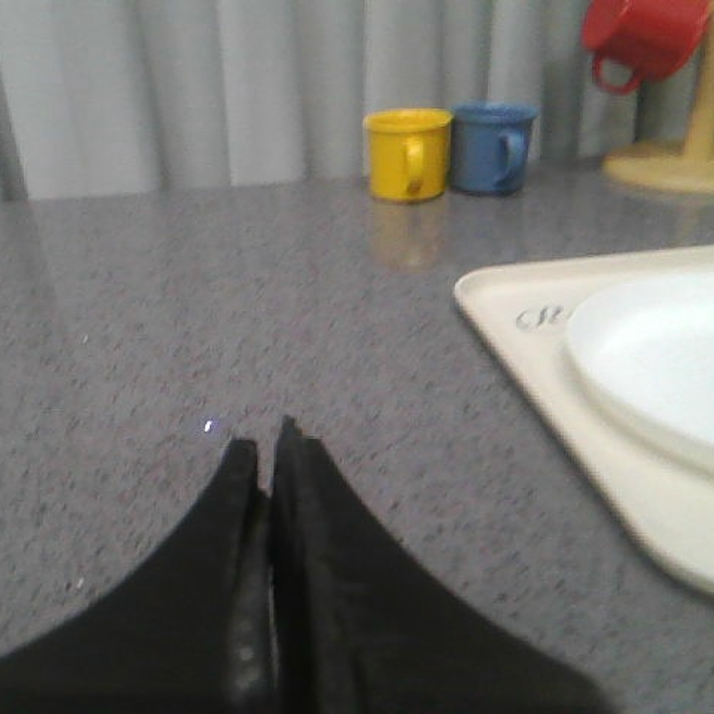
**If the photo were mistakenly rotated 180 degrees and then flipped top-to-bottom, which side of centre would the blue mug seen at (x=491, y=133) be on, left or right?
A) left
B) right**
A) left

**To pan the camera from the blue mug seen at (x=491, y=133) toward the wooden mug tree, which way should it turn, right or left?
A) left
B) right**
B) right

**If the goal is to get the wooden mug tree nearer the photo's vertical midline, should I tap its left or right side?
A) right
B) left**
A) right

